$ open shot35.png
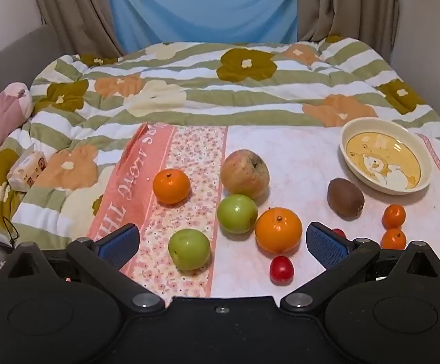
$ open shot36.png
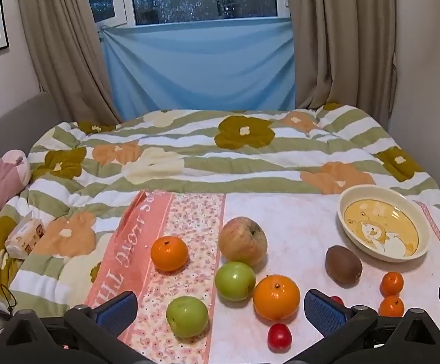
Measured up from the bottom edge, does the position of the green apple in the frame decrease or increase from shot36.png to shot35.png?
increase
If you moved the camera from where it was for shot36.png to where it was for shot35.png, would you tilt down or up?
down
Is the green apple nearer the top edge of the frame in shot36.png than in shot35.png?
no
